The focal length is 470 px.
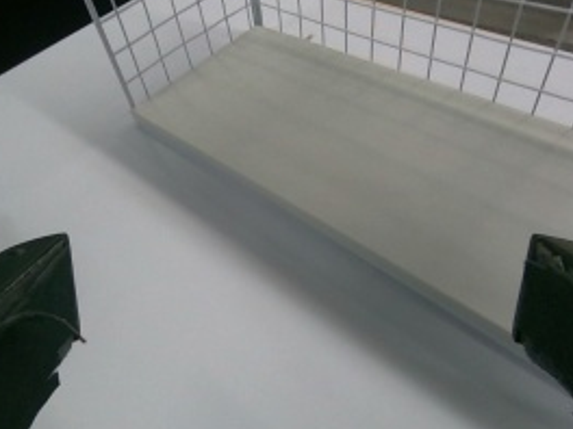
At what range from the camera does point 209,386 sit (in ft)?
0.798

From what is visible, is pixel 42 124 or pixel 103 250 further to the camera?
pixel 42 124

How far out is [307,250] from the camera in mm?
292

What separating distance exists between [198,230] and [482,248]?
0.172 meters

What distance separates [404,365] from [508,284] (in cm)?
6.7

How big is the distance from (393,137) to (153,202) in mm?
173

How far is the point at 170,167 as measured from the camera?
35.3 cm

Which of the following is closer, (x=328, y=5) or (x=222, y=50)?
(x=222, y=50)

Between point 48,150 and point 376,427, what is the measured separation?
1.082 ft

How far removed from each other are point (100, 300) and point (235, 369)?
0.327ft

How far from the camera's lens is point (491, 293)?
0.243 meters

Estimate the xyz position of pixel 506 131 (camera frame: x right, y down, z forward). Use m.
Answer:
(0.142, -0.054, 0.317)

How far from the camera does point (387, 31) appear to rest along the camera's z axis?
0.432m

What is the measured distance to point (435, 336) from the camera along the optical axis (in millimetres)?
248

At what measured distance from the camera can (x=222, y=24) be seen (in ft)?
1.545

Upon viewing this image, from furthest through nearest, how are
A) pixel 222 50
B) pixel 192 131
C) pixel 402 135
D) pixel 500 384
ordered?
1. pixel 222 50
2. pixel 192 131
3. pixel 402 135
4. pixel 500 384

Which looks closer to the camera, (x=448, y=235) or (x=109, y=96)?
(x=448, y=235)

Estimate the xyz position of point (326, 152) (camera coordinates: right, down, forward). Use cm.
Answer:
(2.6, -4.2, 32.3)

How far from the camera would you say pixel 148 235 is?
1.028 feet

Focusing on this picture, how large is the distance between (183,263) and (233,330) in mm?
60

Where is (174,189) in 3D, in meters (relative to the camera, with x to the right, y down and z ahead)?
(-0.081, -0.018, 0.338)

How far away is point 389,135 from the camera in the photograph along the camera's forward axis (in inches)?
12.88

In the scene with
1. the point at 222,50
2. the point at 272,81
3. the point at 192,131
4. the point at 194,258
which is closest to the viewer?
the point at 194,258
